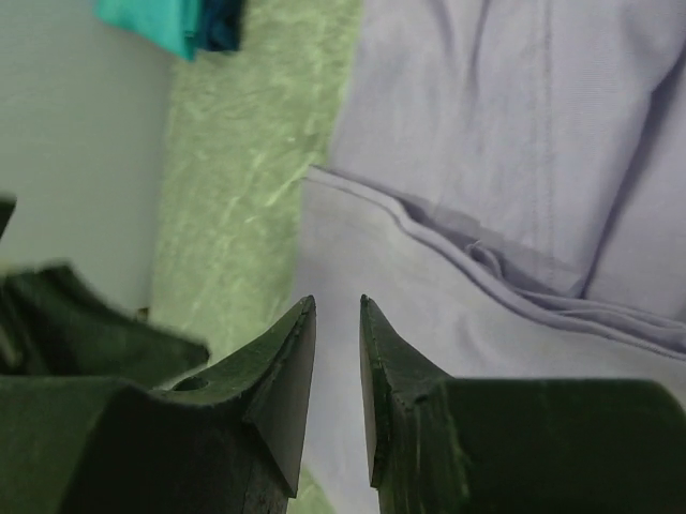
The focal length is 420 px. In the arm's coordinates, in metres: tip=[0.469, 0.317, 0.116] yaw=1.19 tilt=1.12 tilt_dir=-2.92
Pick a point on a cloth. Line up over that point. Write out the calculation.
Cloth: pixel (222, 15)
Where the gripper would land: (489, 286)
Gap right in the picture ≈ -0.269 m
Gap up in the picture ≈ 0.234 m
Picture right, in the arm's axes = (cos(yaw), sin(yaw)) = (cos(1.19), sin(1.19)) = (0.372, 0.928)
Picture up, in the arm's axes = (-sin(yaw), cos(yaw)) = (-0.928, 0.372)
Move = gap right × picture right + gap up × picture up = -0.269 × (0.372, 0.928) + 0.234 × (-0.928, 0.372) = (-0.317, -0.163) m
Target = tip + move = (0.469, 0.317) + (-0.317, -0.163) = (0.152, 0.154) m
Length of the move = √((-0.317)² + (-0.163)²) = 0.356 m
Lined up before moving (within 0.02 m)? 0.356 ≥ 0.02, so no
